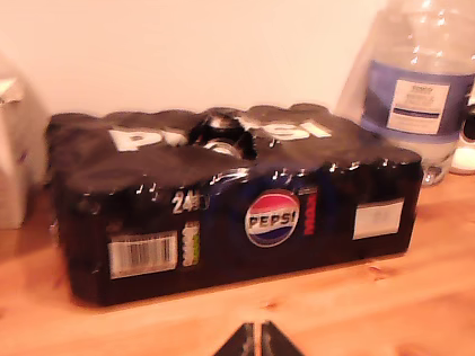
Query: Find the distance between the shrink-wrapped Pepsi Max multipack at pixel (234, 204) and the camera. Give it in inches.
Result: 19.2 inches.
Query: I need the length of the shrink-wrapped Pepsi Max multipack at pixel (234, 204). Give it in inches.
Result: 15.2 inches.
